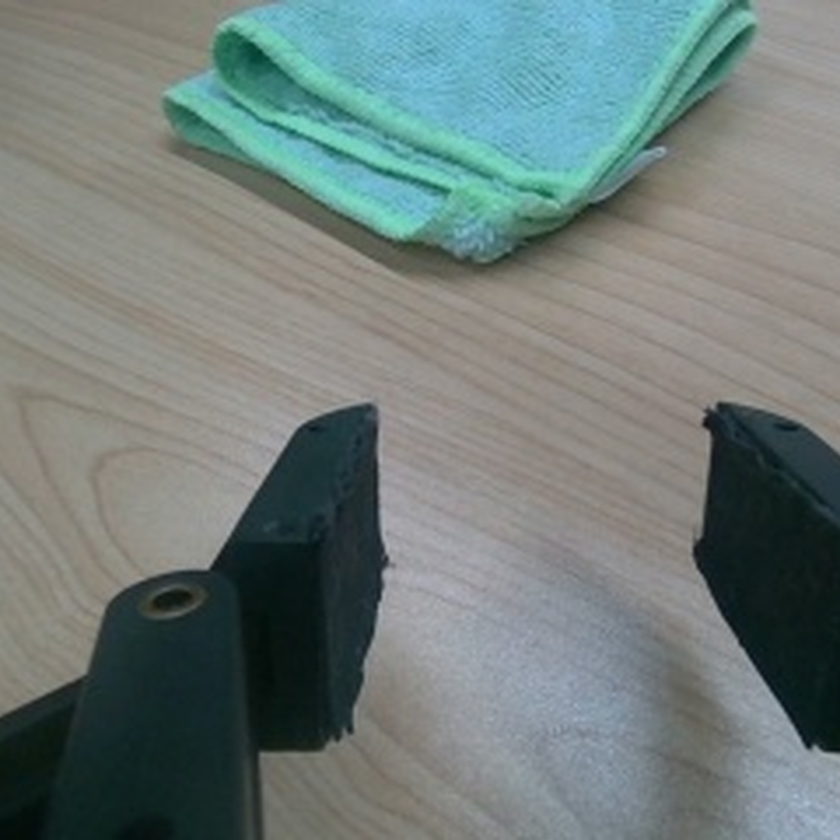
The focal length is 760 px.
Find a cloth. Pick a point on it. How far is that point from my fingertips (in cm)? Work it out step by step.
Where the fingertips would meet: at (538, 463), depth ≈ 11.2 cm
Cloth: at (460, 117), depth ≈ 18.9 cm
Forward = object depth − fingertip depth = 18.9 − 11.2 = 7.7 cm
Right of the fingertips ≈ -1.3 cm
Down from the fingertips ≈ -8.1 cm
Distance = √(forward² + right² + down²) = √(7.7² + (-1.3)² + (-8.1)²) = 11.3 cm
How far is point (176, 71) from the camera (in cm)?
25.4
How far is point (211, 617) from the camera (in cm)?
6.3
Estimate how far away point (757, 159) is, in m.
0.204
